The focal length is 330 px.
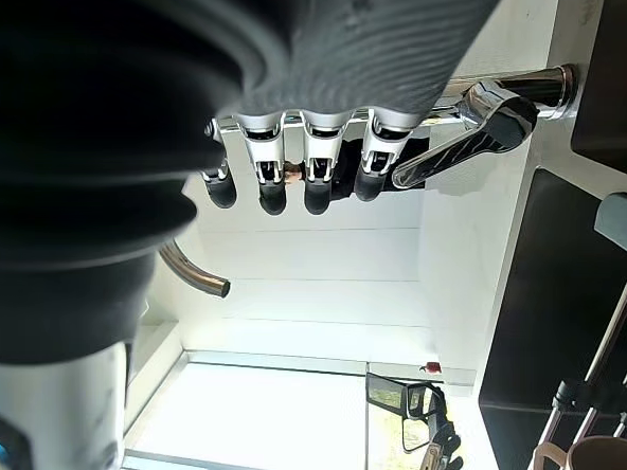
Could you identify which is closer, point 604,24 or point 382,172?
point 382,172

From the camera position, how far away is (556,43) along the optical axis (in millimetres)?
324

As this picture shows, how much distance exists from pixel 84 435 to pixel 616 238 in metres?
0.323

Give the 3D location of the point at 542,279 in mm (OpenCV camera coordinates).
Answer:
(291, 58, 448)

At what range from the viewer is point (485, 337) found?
1.760 feet

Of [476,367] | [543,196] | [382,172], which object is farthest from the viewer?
[476,367]

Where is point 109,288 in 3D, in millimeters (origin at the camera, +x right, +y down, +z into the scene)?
(-40, 10, 62)

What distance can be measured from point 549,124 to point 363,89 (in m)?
0.355

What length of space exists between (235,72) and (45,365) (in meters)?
0.069

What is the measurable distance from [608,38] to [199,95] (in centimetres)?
35.3

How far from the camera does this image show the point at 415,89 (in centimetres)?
8.8

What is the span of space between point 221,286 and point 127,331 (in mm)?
282

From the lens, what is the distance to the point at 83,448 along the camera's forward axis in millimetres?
64

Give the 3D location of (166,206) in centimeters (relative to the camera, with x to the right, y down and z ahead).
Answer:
(-2.9, -0.6, 6.5)

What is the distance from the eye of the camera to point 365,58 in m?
0.077

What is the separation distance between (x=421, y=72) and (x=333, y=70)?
0.85 inches

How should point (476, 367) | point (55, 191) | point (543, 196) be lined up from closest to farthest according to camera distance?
point (55, 191), point (543, 196), point (476, 367)

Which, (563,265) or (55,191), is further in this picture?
(563,265)

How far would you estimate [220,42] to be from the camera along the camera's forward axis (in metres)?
0.061

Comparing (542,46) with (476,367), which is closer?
(542,46)

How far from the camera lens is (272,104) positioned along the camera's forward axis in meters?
0.086

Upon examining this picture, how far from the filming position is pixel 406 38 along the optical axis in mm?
74

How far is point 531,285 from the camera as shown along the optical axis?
457 millimetres
